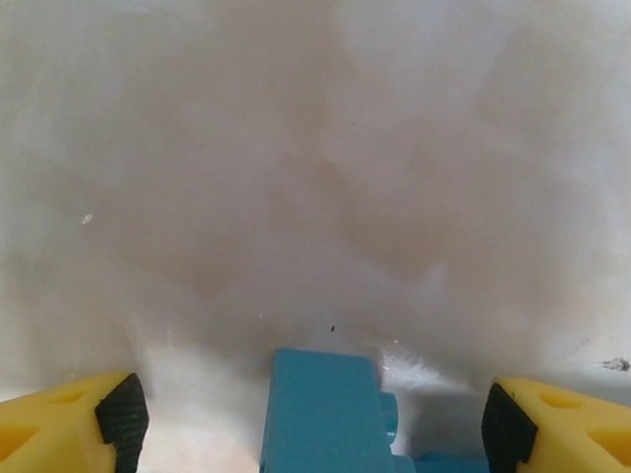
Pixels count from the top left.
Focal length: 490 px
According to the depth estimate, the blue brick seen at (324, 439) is 8 centimeters from the camera.
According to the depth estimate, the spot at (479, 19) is 8 centimeters from the camera.
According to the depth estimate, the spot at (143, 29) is 8 centimeters from the camera.
